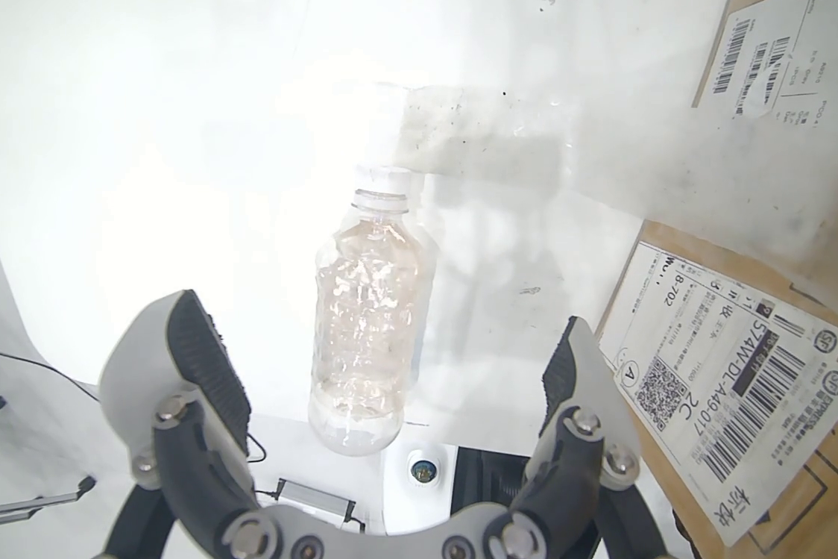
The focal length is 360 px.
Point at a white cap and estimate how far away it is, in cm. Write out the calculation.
Location: (379, 179)
Edge pixels: (355, 177), (410, 182)
Apparent span = √((410 - 355)² + (182 - 177)²) = 55 px
True span ≈ 2.9 cm
Distance = focal length × true span / apparent span = 360 × 2.9 / 55 = 19.0 cm
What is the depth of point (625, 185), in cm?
20.0
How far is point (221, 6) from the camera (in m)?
0.19
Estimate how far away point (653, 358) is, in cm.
17.7
